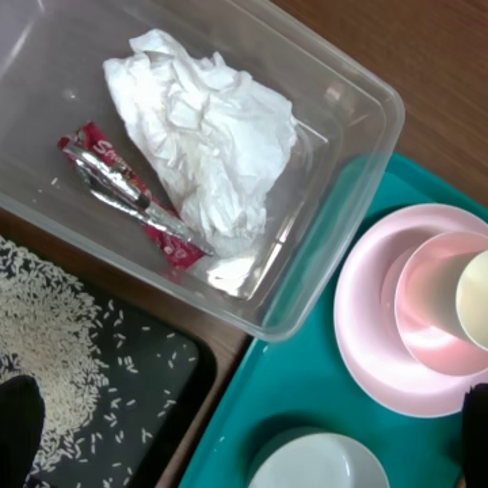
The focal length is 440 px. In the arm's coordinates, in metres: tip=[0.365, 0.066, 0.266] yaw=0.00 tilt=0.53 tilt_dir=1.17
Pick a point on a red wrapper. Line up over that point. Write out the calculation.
Red wrapper: pixel (182, 252)
Spot straight below the gripper: (189, 308)
Error right in the image: about 0.000 m
Error up in the image: about 0.034 m
Image right, in the arm's axes = (cos(yaw), sin(yaw)) = (cos(0.00), sin(0.00)) = (1.000, 0.000)
Image up, in the arm's axes = (-sin(yaw), cos(yaw)) = (0.000, 1.000)
Move = error right * image right + error up * image up = 0.000 * (1.000, 0.000) + 0.034 * (0.000, 1.000) = (0.000, 0.034) m
Target = tip + move = (0.365, 0.066) + (0.000, 0.034) = (0.365, 0.100) m
Distance to move = sqrt(0.000^2 + 0.034^2) = 0.034 m
Lined up before moving (within 0.02 m)? 0.034 >= 0.02, so no
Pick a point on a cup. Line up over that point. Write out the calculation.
Cup: pixel (475, 292)
Spot straight below the gripper: (189, 308)
Error right in the image: about 0.211 m
Error up in the image: about 0.008 m
Image right, in the arm's axes = (cos(yaw), sin(yaw)) = (cos(0.00), sin(0.00)) = (1.000, 0.000)
Image up, in the arm's axes = (-sin(yaw), cos(yaw)) = (0.000, 1.000)
Move = error right * image right + error up * image up = 0.211 * (1.000, 0.000) + 0.008 * (0.000, 1.000) = (0.211, 0.008) m
Target = tip + move = (0.365, 0.066) + (0.211, 0.008) = (0.576, 0.074) m
Distance to move = sqrt(0.211^2 + 0.008^2) = 0.211 m
Lined up before moving (within 0.02 m)? 0.211 >= 0.02, so no
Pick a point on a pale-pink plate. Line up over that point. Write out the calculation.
Pale-pink plate: pixel (418, 392)
Spot straight below the gripper: (189, 308)
Error right in the image: about 0.212 m
Error up in the image: about -0.088 m
Image right, in the arm's axes = (cos(yaw), sin(yaw)) = (cos(0.00), sin(0.00)) = (1.000, 0.000)
Image up, in the arm's axes = (-sin(yaw), cos(yaw)) = (0.000, 1.000)
Move = error right * image right + error up * image up = 0.212 * (1.000, 0.000) + (-0.088) * (0.000, 1.000) = (0.212, -0.088) m
Target = tip + move = (0.365, 0.066) + (0.212, -0.088) = (0.577, -0.022) m
Distance to move = sqrt(0.212^2 + (-0.088)^2) = 0.230 m
Lined up before moving (within 0.02 m)? 0.230 >= 0.02, so no
